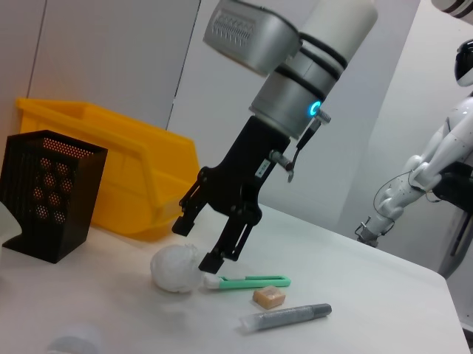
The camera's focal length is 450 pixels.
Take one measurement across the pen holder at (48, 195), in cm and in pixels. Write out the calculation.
Actual span ≈ 13.3 cm
Edge pixels: (31, 255), (60, 135)
Span in the image = sqrt((60 - 31)^2 + (255 - 135)^2) = 123 px
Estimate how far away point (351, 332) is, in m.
0.486
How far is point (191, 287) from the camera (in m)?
0.451
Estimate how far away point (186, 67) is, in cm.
92.8
